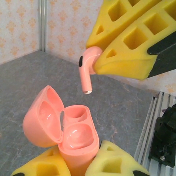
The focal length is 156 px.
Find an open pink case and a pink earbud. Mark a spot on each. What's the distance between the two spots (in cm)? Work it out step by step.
Open pink case: pixel (76, 136), depth ≈ 8.6 cm
Pink earbud: pixel (87, 73), depth ≈ 10.1 cm
Difference in the image plane ≈ 3.8 cm
Depth difference = 10.1 - 8.6 = 1.5 cm
Total distance = sqrt(difference in the image plane^2 + depth difference^2) = sqrt(3.8^2 + 1.5^2) = 4.1 cm
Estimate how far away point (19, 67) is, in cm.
76.4
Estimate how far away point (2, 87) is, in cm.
62.4
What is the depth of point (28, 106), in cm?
55.9
